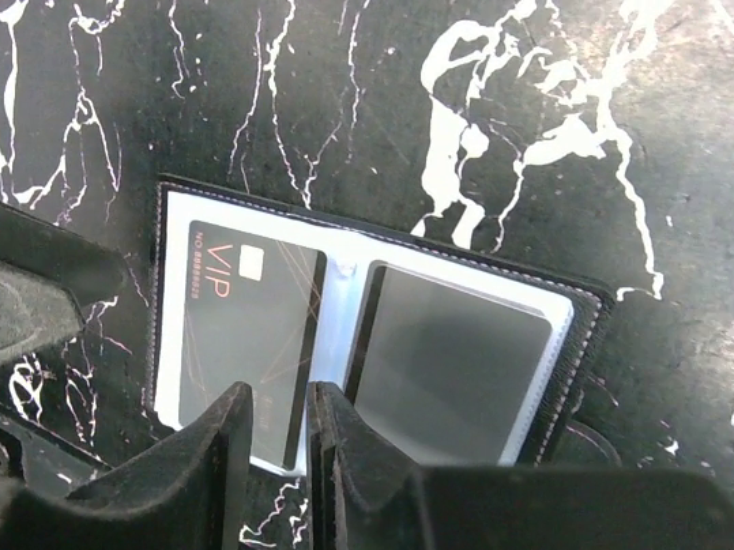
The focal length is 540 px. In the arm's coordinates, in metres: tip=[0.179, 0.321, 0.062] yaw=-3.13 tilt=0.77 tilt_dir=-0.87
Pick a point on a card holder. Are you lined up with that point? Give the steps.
Card holder: at (358, 305)
Going straight down, the gripper lands at: (335, 353)
Offset right in the picture ≈ 0.007 m
Offset up in the picture ≈ 0.017 m
Picture right, in the arm's axes = (cos(yaw), sin(yaw)) = (cos(-3.13), sin(-3.13)) = (-1.000, -0.012)
Picture up, in the arm's axes = (-sin(yaw), cos(yaw)) = (0.012, -1.000)
Move = offset right × picture right + offset up × picture up = 0.007 × (-1.000, -0.012) + 0.017 × (0.012, -1.000) = (-0.007, -0.017) m
Target = tip + move = (0.179, 0.321) + (-0.007, -0.017) = (0.172, 0.304) m
Length of the move = √((-0.007)² + (-0.017)²) = 0.018 m
Lined up (within 0.02 m)? 0.018 < 0.02, so yes
